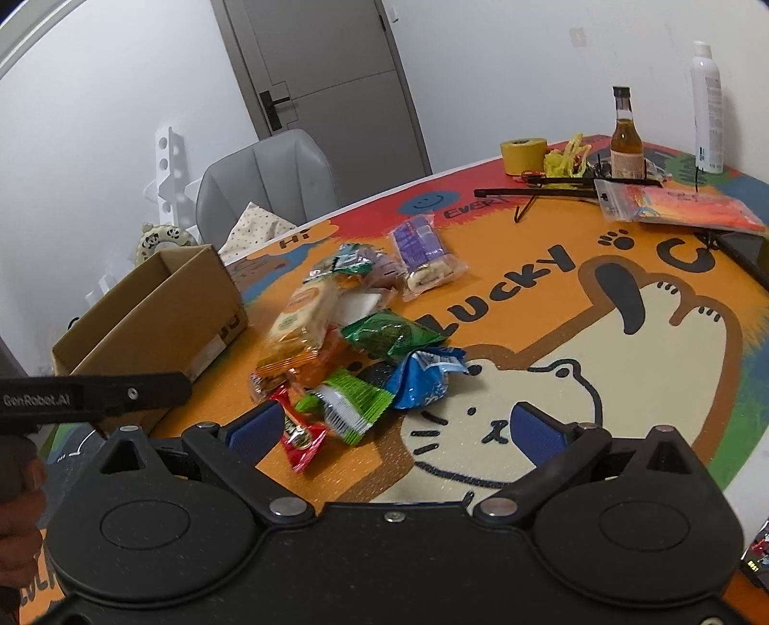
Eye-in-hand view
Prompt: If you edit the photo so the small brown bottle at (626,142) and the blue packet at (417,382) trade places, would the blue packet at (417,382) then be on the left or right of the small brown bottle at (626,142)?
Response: right

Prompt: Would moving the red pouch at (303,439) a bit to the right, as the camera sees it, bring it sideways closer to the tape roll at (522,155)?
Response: yes

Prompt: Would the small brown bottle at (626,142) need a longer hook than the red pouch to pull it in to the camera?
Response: yes

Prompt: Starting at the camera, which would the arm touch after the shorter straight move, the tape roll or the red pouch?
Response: the red pouch

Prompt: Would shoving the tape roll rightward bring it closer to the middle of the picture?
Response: no

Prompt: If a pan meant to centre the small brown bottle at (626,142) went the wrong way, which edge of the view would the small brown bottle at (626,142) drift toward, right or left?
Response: right

